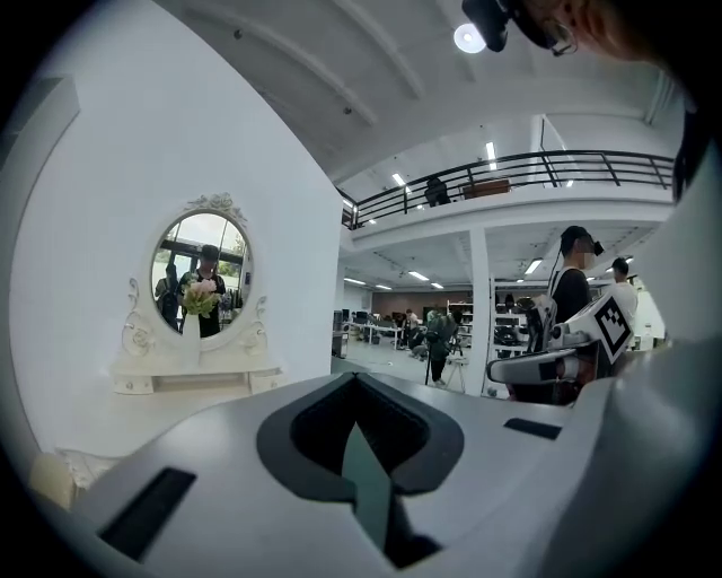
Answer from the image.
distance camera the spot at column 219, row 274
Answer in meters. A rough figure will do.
About 0.7 m
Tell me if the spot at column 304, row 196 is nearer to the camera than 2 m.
Yes
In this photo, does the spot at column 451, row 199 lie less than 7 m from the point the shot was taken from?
Yes
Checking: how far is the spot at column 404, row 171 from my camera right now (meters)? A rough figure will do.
About 4.5 m
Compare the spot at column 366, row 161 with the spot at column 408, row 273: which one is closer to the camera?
The spot at column 366, row 161
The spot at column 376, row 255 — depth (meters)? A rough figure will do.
About 4.3 m
